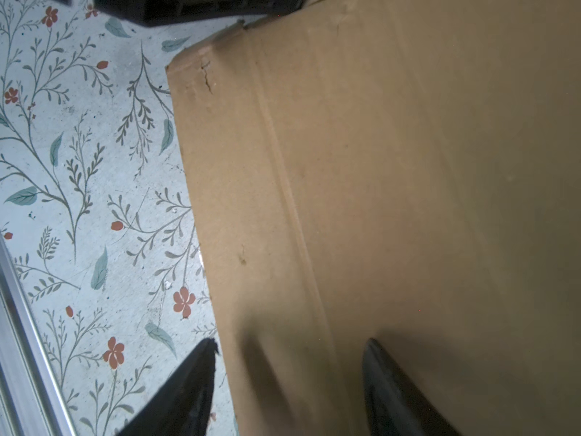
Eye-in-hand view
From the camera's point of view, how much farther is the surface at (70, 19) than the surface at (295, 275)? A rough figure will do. Close to 4 in.
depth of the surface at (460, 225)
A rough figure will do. Roughly 4 in from the viewpoint.
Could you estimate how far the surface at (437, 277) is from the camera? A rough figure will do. The surface at (437, 277) sits about 4 in away.
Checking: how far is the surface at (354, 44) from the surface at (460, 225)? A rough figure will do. I get 4 in.
